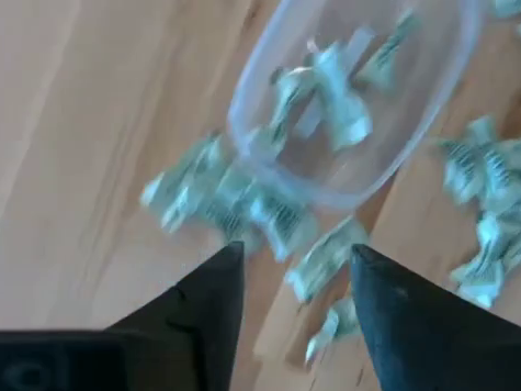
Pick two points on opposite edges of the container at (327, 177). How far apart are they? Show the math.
True size ≈ 12.6 cm
Opposite edges: (261, 36), (431, 122)
Size in the image = √((431 − 261)² + (122 − 36)²) = 191 px
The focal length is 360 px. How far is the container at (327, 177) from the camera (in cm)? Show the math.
Depth = focal length × true size / size in the image = 360 × 12.6 / 191 = 23.7 cm
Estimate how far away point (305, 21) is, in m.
0.222
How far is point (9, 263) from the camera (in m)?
0.218
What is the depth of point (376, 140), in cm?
23.5
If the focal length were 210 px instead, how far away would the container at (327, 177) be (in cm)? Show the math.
Depth = focal length × true size / size in the image = 210 × 12.6 / 191 = 13.9 cm
